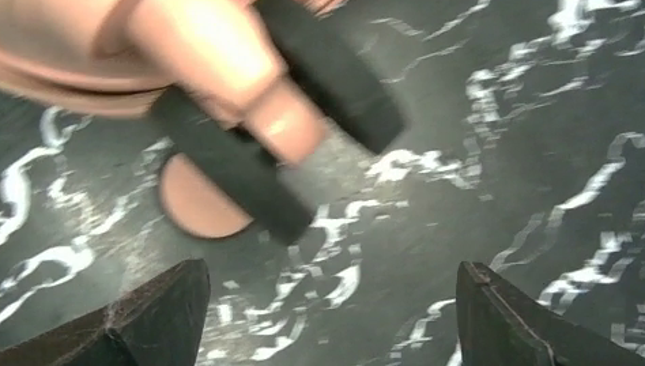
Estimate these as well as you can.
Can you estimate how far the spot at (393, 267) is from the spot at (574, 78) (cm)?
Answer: 16.1
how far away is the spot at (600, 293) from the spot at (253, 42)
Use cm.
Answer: 32.1
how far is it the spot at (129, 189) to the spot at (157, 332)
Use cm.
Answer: 22.9
